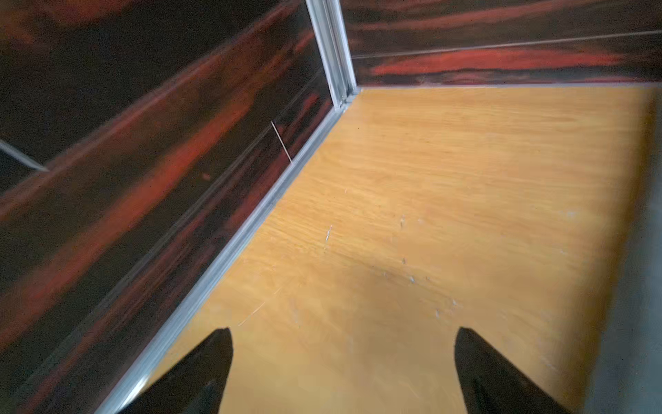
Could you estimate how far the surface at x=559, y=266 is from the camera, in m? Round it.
0.18 m.

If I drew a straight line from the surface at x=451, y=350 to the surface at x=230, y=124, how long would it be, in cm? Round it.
36 cm.

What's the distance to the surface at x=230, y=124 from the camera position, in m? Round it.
0.34 m.

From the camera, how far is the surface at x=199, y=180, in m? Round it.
0.32 m.

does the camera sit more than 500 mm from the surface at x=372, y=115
No.

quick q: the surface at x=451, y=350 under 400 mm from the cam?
Yes.

